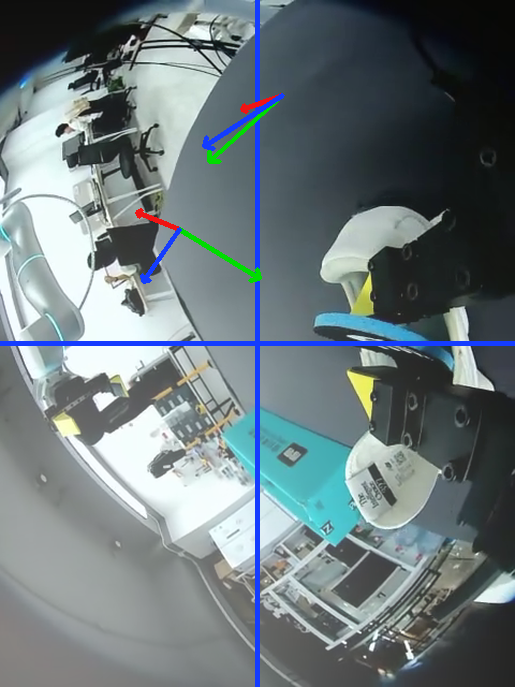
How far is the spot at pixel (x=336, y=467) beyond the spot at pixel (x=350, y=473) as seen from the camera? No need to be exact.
26 cm
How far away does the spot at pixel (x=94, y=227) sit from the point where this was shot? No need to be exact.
215 cm
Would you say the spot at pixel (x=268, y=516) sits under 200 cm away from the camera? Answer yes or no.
No
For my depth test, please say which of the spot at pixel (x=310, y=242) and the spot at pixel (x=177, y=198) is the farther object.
The spot at pixel (x=177, y=198)
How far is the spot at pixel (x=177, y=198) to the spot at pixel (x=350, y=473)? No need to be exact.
58 cm
